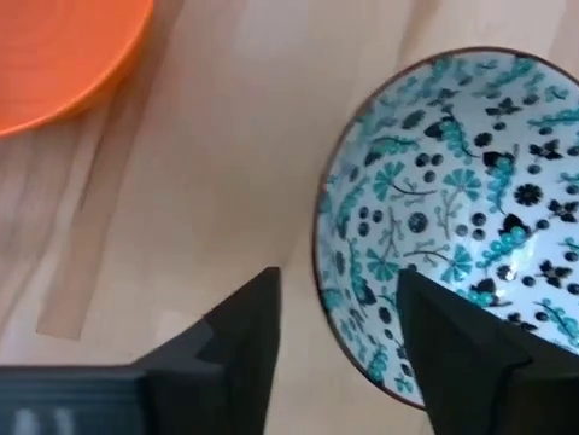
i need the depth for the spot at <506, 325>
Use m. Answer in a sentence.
Relative to the camera, the spot at <506, 325> sits at a depth of 0.070m.
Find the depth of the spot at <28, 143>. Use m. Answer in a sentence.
The image puts the spot at <28, 143> at a depth of 0.150m.
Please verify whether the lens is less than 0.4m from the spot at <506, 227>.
yes
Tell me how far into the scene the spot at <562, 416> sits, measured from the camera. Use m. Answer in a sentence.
The depth at the spot at <562, 416> is 0.046m.
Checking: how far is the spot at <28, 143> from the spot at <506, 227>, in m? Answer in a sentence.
The straight-line distance between the spot at <28, 143> and the spot at <506, 227> is 0.192m.
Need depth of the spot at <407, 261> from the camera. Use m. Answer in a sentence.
Measured from the camera, the spot at <407, 261> is 0.163m away.
